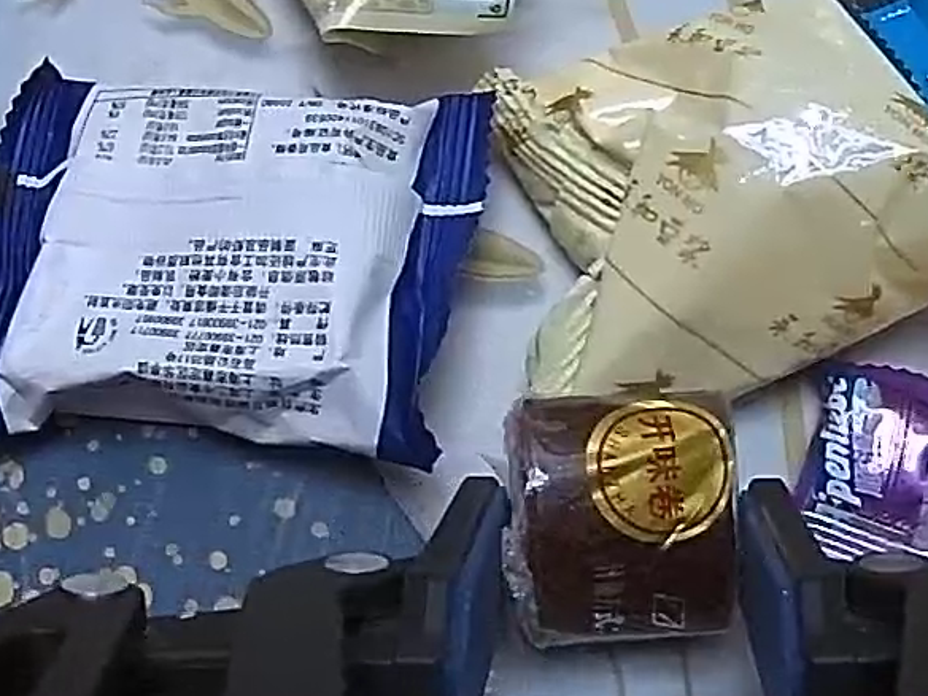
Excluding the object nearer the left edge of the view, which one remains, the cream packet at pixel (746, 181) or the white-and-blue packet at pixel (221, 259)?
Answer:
the cream packet
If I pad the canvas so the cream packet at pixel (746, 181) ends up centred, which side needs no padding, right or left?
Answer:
left
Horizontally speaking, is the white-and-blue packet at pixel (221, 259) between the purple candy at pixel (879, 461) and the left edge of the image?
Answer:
yes
